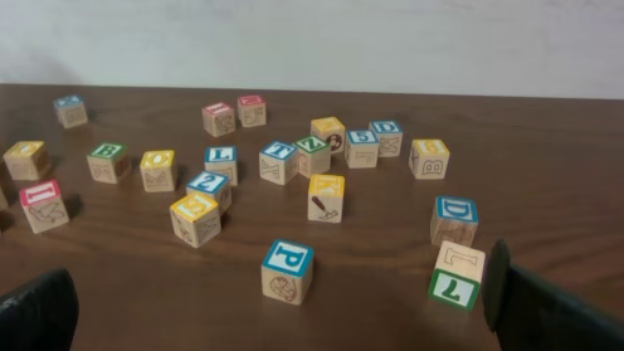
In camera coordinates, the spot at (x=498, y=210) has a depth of 394 millimeters.
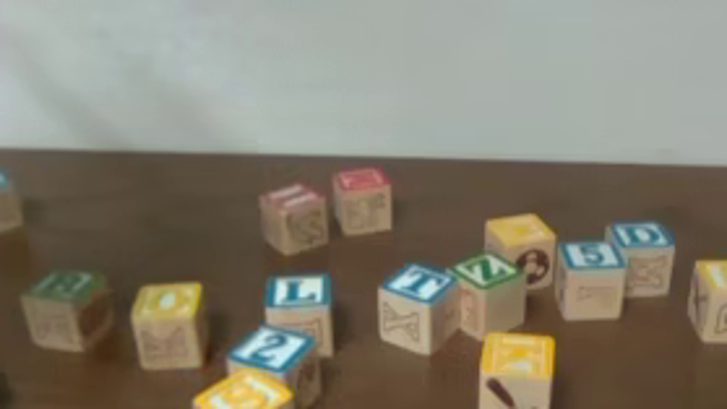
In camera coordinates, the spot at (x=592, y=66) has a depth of 583 millimeters.
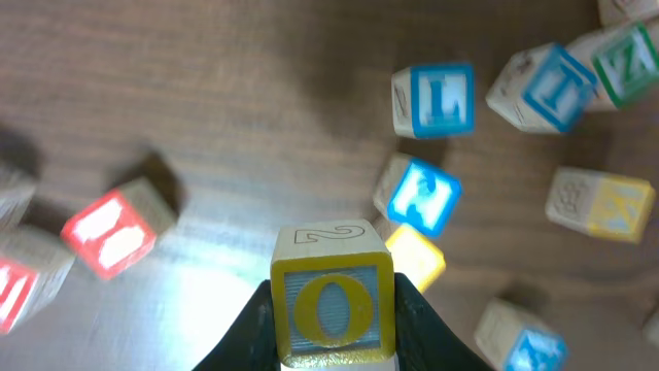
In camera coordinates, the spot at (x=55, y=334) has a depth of 187 millimeters.
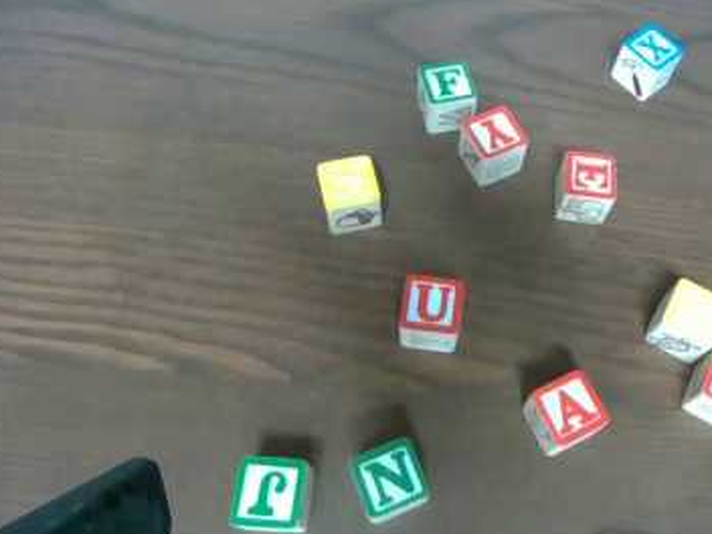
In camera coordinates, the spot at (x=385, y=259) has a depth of 379 millimeters.
